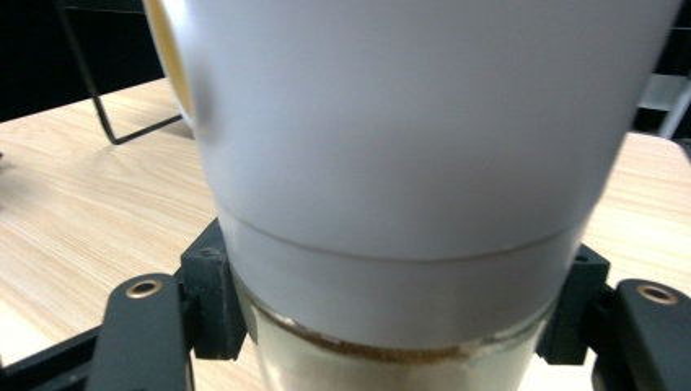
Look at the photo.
point (232, 277) range from camera: 7.5 cm
spatial distance point (352, 127) to point (232, 277): 4.8 cm
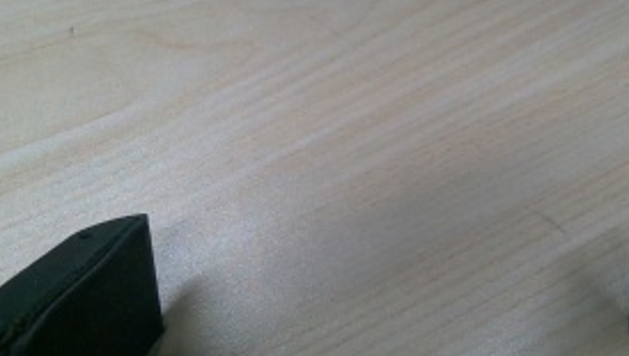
point (588, 58) range from camera: 16.8 cm
spatial distance point (26, 226) to point (446, 242): 12.0 cm
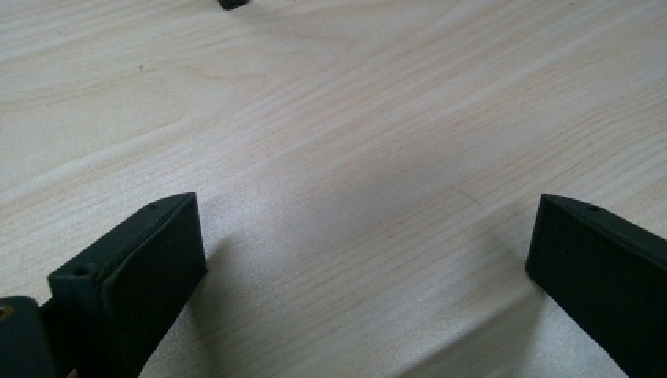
point (398, 101) range from camera: 16.7 cm
spatial distance point (449, 340) to point (648, 35): 20.6 cm
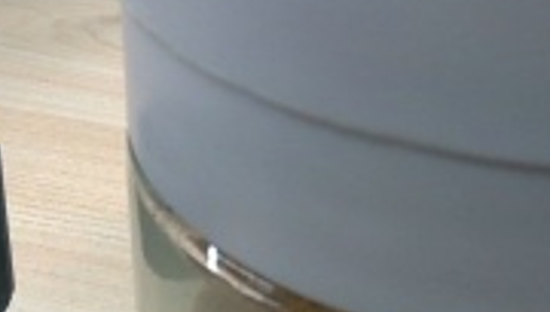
point (346, 126) range from camera: 6.0 cm
spatial distance point (346, 126) to point (230, 50): 1.3 cm
